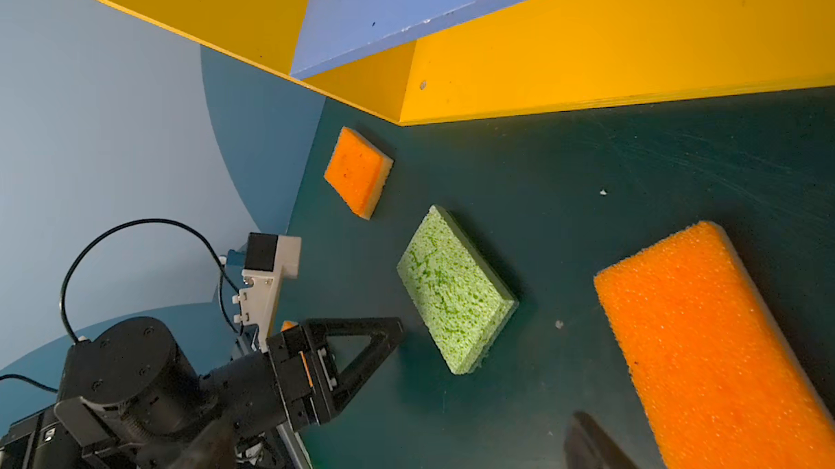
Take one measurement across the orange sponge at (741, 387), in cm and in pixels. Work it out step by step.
True span ≈ 6.9 cm
Opposite edges: (653, 432), (795, 360)
Apparent span = sqrt((795 - 653)^2 + (432 - 360)^2) = 159 px
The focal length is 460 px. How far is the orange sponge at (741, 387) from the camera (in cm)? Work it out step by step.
Distance from the camera = focal length * true span / apparent span = 460 * 6.9 / 159 = 20.0 cm
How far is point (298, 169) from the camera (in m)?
0.793
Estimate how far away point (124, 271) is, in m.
0.685
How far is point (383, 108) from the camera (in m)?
0.495
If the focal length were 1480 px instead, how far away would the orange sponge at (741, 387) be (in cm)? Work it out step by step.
Distance from the camera = focal length * true span / apparent span = 1480 * 6.9 / 159 = 64.2 cm
